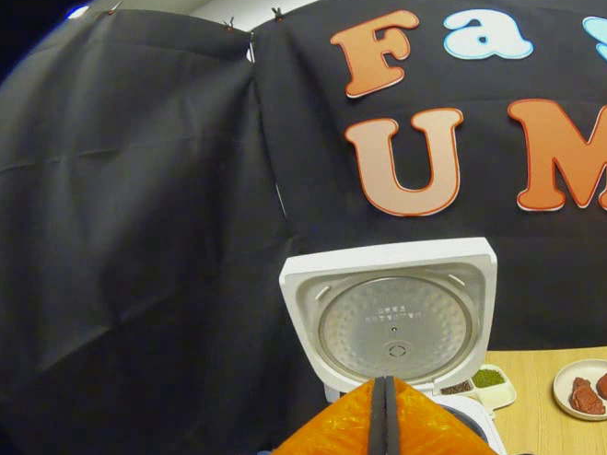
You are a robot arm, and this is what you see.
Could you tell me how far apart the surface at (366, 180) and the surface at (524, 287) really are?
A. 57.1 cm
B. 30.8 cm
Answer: A
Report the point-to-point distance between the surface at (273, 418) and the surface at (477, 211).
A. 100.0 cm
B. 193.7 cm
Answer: A
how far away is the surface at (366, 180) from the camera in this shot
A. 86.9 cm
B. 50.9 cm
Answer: A
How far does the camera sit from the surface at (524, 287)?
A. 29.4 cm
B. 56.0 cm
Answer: B
